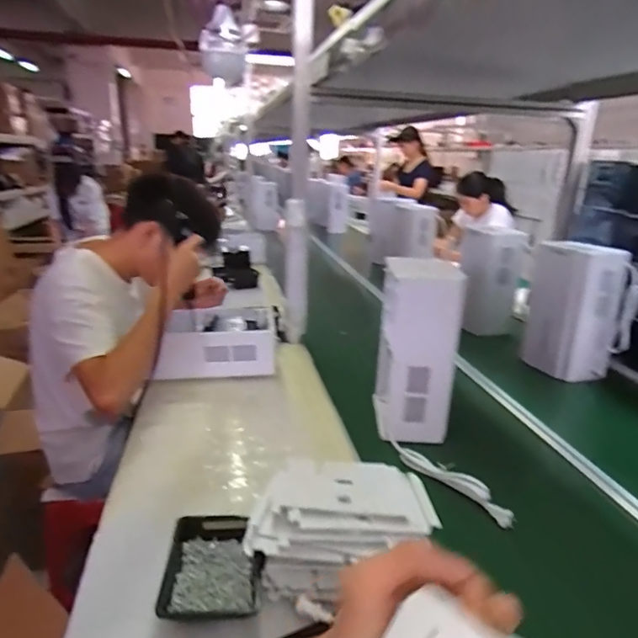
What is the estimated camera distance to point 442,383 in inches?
40.95

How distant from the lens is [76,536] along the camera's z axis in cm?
139.8

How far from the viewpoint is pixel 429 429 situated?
3.563ft

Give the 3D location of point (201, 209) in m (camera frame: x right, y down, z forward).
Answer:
(-0.263, -0.246, 1.098)

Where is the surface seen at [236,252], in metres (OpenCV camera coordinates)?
(-0.414, -0.330, 2.446)

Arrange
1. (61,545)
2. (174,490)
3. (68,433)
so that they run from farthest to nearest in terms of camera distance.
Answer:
(61,545) → (68,433) → (174,490)

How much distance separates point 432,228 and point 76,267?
2011 millimetres

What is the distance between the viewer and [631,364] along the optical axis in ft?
4.94

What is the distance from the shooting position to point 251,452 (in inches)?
39.48

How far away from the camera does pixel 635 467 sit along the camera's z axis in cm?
117.8

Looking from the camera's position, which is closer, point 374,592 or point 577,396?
point 374,592

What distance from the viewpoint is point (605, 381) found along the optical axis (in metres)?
1.47

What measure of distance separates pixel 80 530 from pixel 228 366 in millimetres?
657

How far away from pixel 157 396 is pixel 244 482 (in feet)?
1.38

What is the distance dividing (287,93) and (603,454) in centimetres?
159.6

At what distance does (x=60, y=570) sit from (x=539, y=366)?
1554mm

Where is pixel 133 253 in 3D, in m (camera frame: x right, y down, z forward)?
(-0.473, -0.166, 1.248)

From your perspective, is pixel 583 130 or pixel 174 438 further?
pixel 583 130

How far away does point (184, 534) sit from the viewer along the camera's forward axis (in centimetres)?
69.3

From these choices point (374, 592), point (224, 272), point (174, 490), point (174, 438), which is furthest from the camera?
point (224, 272)

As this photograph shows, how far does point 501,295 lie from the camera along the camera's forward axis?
1.92 metres

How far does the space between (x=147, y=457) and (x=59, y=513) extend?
2.250 feet

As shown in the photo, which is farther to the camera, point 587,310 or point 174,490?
point 587,310
